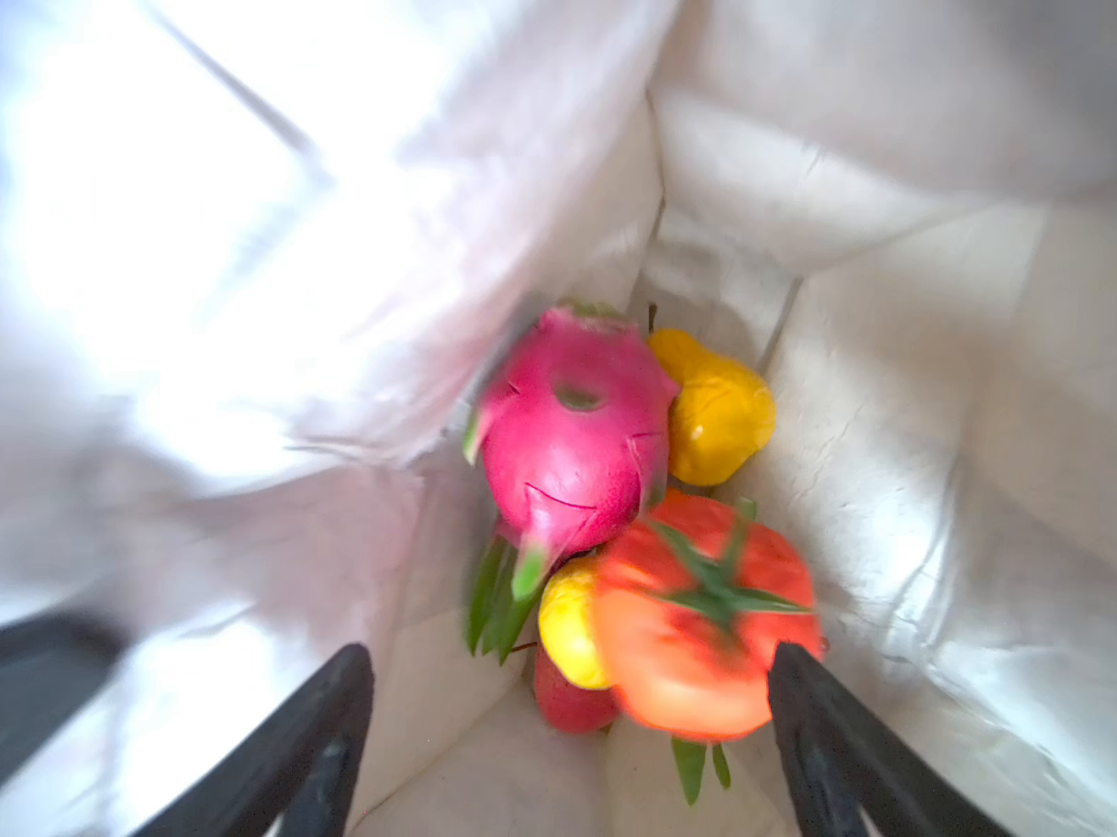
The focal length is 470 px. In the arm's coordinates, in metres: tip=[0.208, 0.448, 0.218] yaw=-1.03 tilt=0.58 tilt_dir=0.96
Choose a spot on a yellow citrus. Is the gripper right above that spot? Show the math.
Yellow citrus: at (565, 605)
Going straight down, the gripper lands at: (613, 579)
Offset right in the image: about -0.019 m
Offset up in the image: about -0.013 m
Image right, in the arm's axes = (cos(yaw), sin(yaw)) = (cos(-1.03), sin(-1.03)) = (0.515, -0.857)
Image up, in the arm's axes = (-sin(yaw), cos(yaw)) = (0.857, 0.515)
Move = offset right * image right + offset up * image up = -0.019 * (0.515, -0.857) + (-0.013) * (0.857, 0.515) = (-0.021, 0.010) m
New position = tip + move = (0.208, 0.448) + (-0.021, 0.010) = (0.187, 0.458) m
Distance to move = sqrt((-0.021)^2 + 0.010^2) = 0.023 m
Lined up (within 0.02 m)? 0.023 >= 0.02, so no
